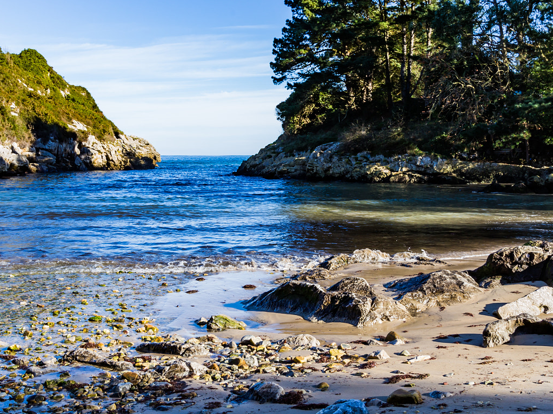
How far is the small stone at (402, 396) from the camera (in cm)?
363.7
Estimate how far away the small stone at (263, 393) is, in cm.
394.3
